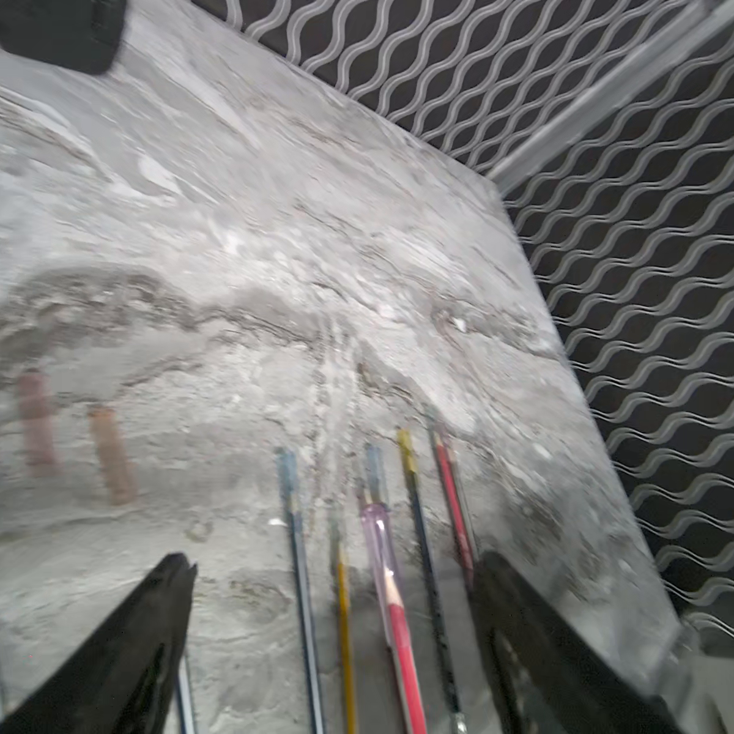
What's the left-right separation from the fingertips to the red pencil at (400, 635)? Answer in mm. 42 to the right
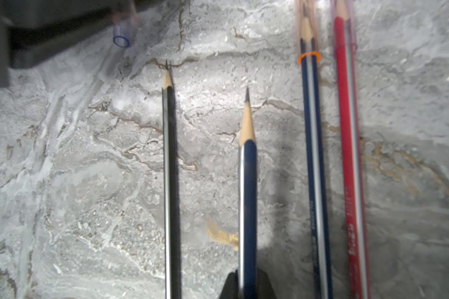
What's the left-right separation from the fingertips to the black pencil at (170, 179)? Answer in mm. 49 to the left
